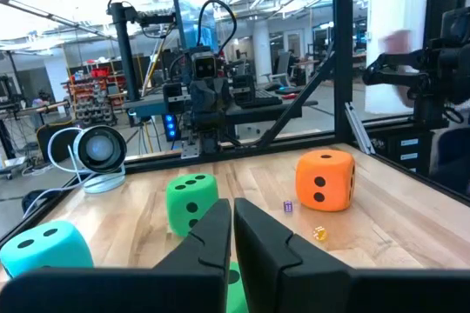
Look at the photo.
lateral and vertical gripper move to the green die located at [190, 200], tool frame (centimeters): left: 3.5 and down: 14.2
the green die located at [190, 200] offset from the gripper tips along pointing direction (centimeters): 27.1
